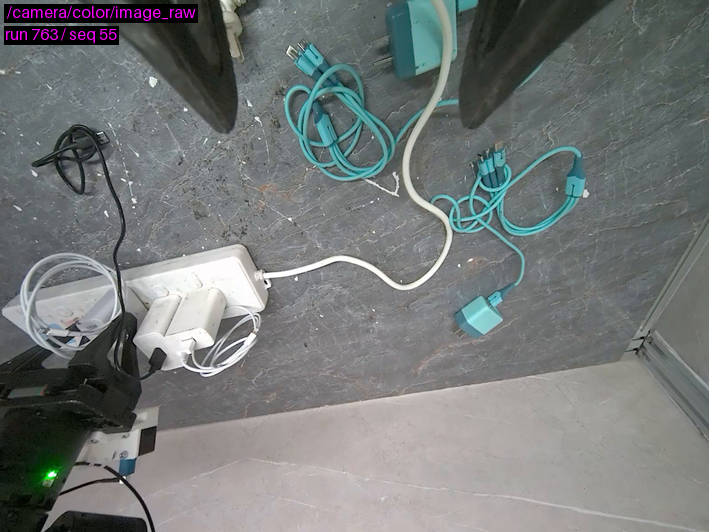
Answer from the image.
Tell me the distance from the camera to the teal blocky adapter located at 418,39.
Depth: 220 mm.

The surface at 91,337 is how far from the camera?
Looks like 293 mm.

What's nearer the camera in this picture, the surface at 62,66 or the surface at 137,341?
I'd say the surface at 62,66.

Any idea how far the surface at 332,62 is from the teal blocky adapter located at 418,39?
Roughly 70 mm in a straight line.

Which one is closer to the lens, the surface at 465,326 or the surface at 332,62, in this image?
The closer one is the surface at 332,62.

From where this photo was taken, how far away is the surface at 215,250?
The camera is 339 mm from the surface at 215,250.

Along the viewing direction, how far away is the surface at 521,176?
About 310 mm from the camera.

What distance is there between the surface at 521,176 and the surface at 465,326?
Looks like 191 mm.

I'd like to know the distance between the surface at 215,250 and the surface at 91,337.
It's about 143 mm.

